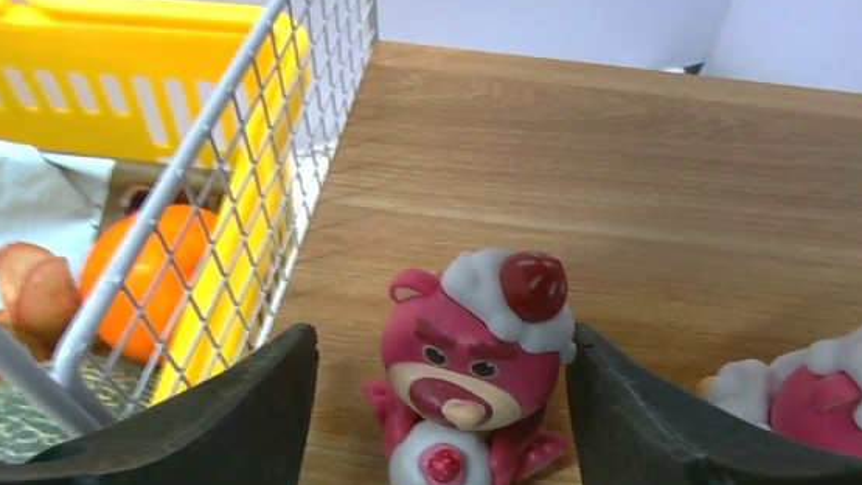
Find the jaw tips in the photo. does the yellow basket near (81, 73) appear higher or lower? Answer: In the photo, the yellow basket near (81, 73) appears higher than the jaw tips.
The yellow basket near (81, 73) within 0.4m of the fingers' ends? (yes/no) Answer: Yes.
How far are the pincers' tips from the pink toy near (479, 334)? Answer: Close to 1.6in.
